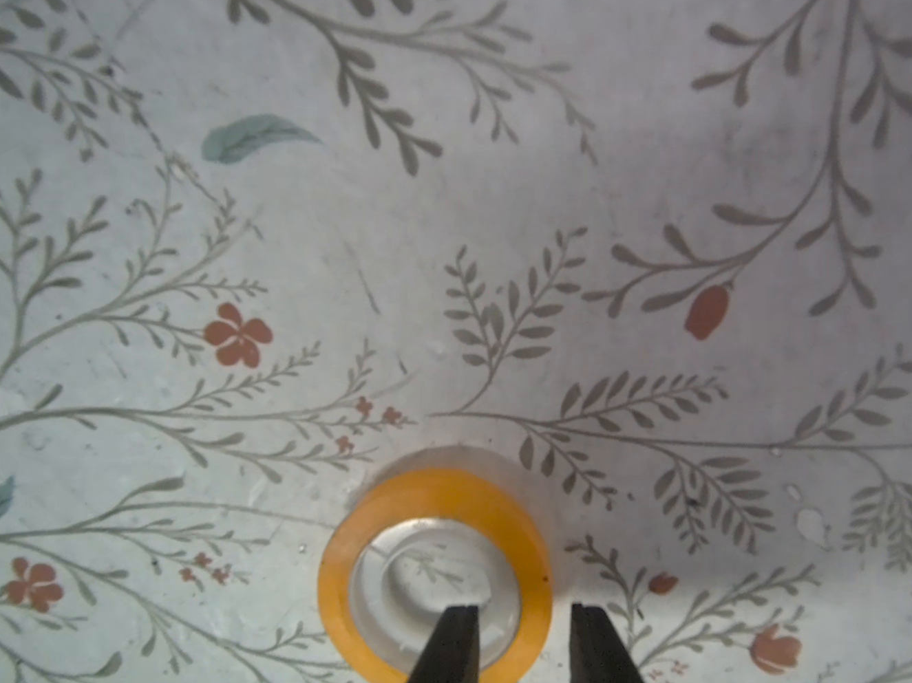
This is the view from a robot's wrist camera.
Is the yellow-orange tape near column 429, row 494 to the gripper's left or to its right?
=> left
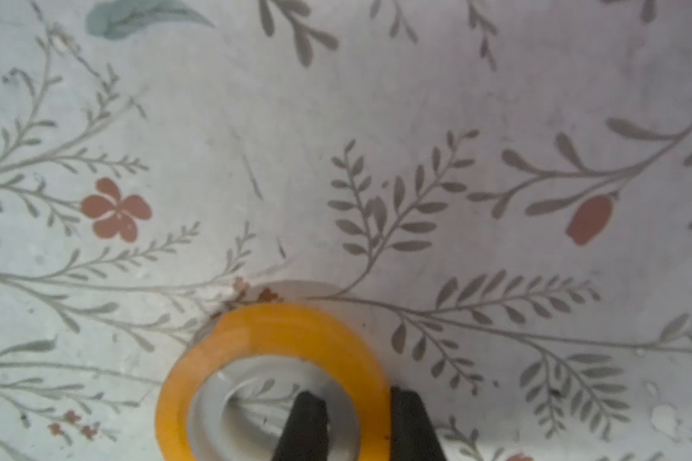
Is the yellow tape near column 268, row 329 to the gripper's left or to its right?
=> left
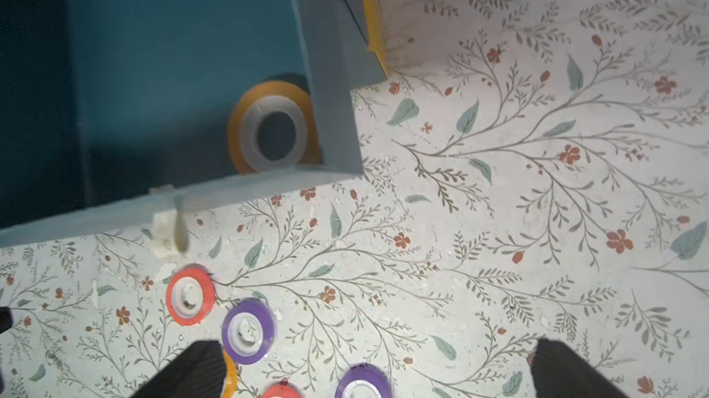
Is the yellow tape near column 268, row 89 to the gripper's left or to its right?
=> left
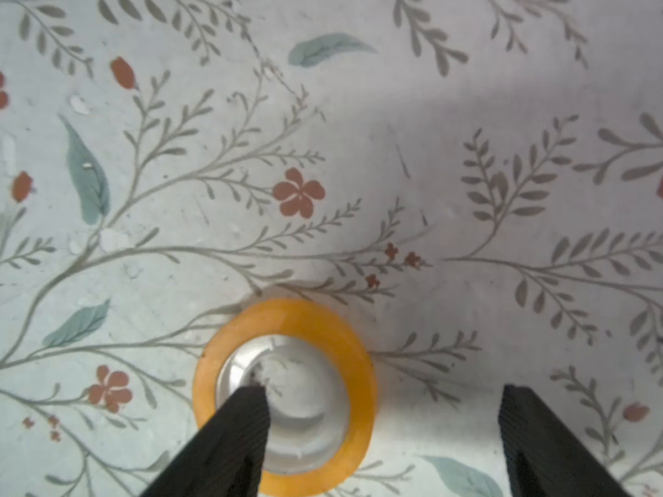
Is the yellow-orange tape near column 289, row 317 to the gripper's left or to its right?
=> left
